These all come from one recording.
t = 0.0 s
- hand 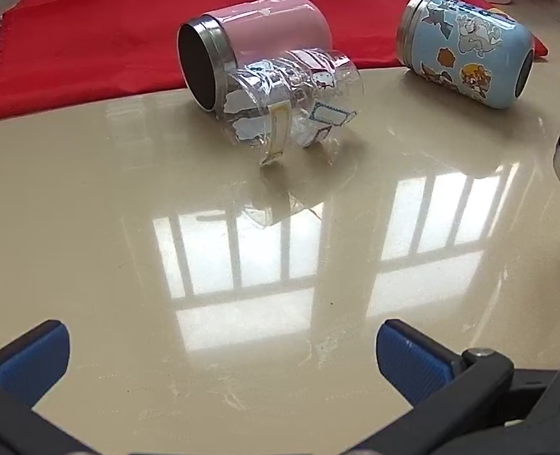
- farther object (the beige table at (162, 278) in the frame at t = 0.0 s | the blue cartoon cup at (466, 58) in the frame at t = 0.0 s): blue cartoon cup
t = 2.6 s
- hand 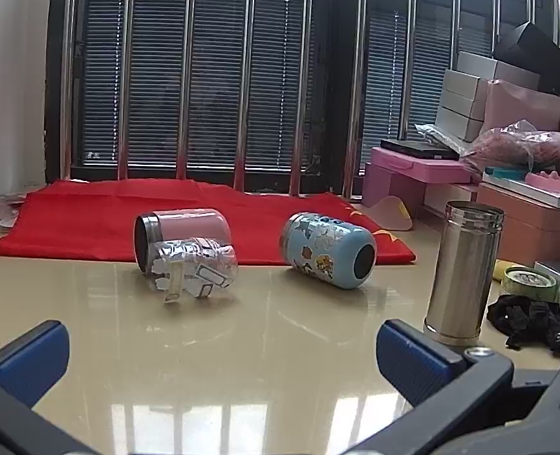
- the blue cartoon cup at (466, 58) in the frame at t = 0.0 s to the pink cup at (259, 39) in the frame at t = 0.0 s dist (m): 0.176
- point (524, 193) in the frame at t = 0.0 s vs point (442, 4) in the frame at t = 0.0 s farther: point (442, 4) in the frame at t = 0.0 s
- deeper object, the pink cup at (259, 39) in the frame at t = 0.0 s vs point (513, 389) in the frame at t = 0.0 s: pink cup at (259, 39) in the frame at t = 0.0 s
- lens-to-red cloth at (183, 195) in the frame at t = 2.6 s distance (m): 0.884
